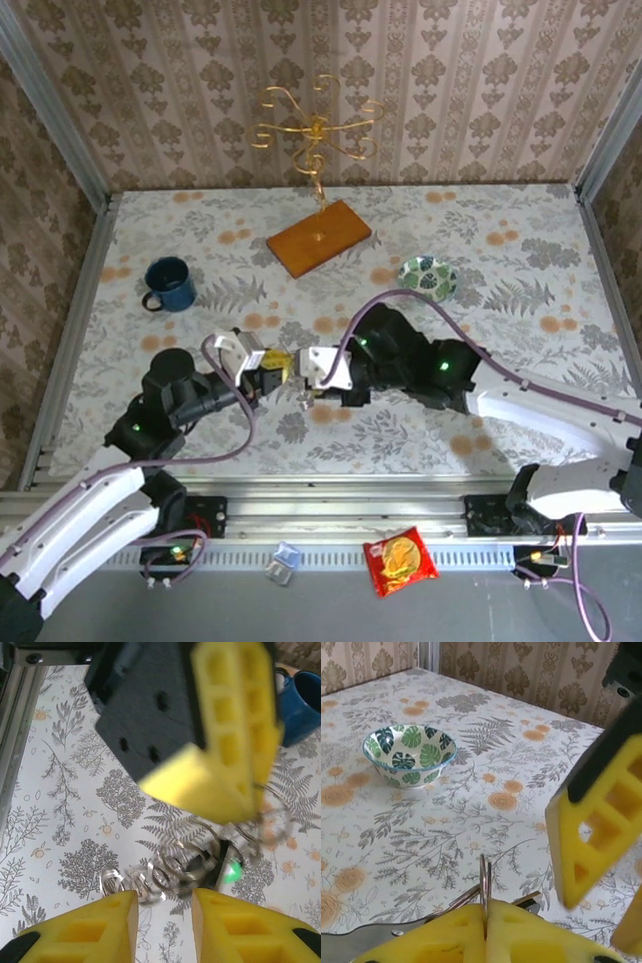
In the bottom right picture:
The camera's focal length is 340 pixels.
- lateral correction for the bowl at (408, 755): left
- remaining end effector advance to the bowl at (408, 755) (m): 0.413
